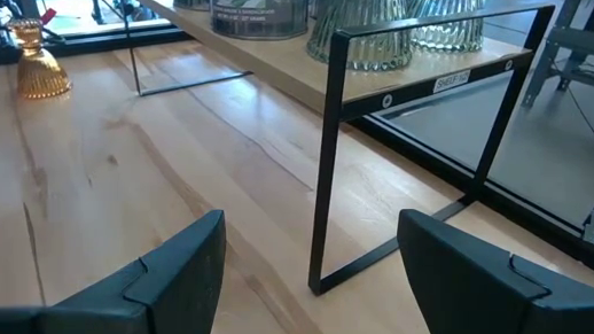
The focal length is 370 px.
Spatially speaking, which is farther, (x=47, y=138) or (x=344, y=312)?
(x=47, y=138)

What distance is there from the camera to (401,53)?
0.229m

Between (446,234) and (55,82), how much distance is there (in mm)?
571

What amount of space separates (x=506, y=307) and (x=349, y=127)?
419 mm

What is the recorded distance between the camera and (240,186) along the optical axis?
1.194 feet

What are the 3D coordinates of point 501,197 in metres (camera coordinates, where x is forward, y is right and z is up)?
(0.355, 0.192, -0.029)

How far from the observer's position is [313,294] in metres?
0.266

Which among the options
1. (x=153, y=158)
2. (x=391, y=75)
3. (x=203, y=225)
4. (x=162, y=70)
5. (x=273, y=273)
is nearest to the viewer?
(x=203, y=225)

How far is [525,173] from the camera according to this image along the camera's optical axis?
1.863m

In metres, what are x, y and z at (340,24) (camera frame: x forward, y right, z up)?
(0.225, 0.026, 0.085)

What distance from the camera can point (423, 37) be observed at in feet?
0.878

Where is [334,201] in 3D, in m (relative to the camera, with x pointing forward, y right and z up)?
(0.354, 0.035, -0.032)

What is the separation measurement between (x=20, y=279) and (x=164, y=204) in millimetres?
119

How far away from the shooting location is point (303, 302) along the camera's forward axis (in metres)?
0.260

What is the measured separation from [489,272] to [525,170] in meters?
2.140

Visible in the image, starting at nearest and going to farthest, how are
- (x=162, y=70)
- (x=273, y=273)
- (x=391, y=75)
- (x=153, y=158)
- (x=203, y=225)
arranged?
(x=203, y=225) → (x=391, y=75) → (x=273, y=273) → (x=153, y=158) → (x=162, y=70)

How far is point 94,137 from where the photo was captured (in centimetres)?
42.2

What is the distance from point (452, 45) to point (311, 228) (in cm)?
17.8

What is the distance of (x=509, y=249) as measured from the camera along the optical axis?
31.5 centimetres

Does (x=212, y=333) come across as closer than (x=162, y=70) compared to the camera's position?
Yes

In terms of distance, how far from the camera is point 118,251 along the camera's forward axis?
11.21 inches

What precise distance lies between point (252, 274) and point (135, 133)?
25.3cm

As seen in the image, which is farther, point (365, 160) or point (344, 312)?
point (365, 160)
